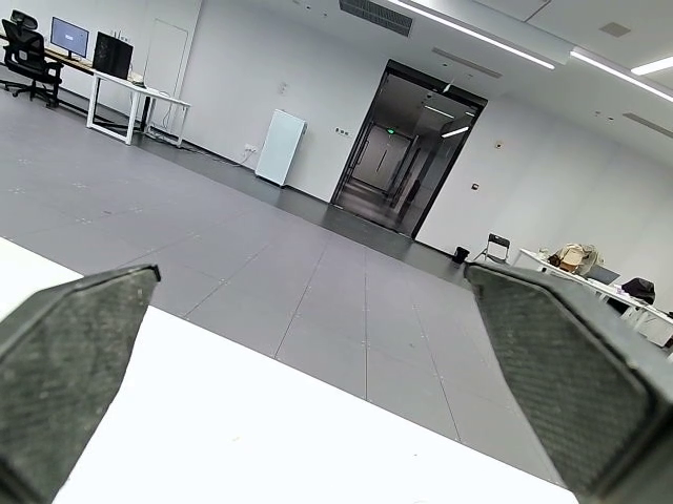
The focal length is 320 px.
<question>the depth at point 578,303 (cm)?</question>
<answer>roughly 6.1cm</answer>
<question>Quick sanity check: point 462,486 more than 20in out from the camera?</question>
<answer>no</answer>
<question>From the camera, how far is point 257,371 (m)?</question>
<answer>roughly 0.403m</answer>
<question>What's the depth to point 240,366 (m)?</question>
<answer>roughly 0.400m</answer>
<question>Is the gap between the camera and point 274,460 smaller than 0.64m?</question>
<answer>yes</answer>
